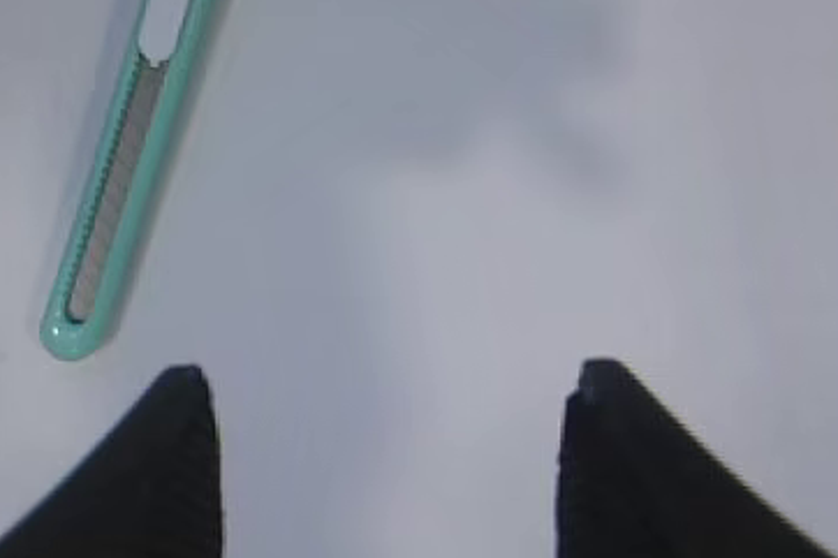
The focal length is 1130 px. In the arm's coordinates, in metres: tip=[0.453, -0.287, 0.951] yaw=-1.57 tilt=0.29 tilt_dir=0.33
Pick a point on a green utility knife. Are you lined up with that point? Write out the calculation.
Green utility knife: pixel (116, 207)
Spot straight below the gripper: (435, 162)
Error right in the picture ≈ -0.077 m
Error up in the picture ≈ -0.011 m
Picture right, in the arm's axes = (cos(yaw), sin(yaw)) = (cos(-1.57), sin(-1.57)) = (0.001, -1.000)
Picture up, in the arm's axes = (-sin(yaw), cos(yaw)) = (1.000, 0.001)
Move = error right * picture right + error up * picture up = -0.077 * (0.001, -1.000) + (-0.011) * (1.000, 0.001) = (-0.011, 0.077) m
New position = tip + move = (0.453, -0.287) + (-0.011, 0.077) = (0.442, -0.210) m
Length of the move = sqrt((-0.011)^2 + 0.077^2) = 0.078 m
Lined up (within 0.02 m)? 0.078 >= 0.02, so no
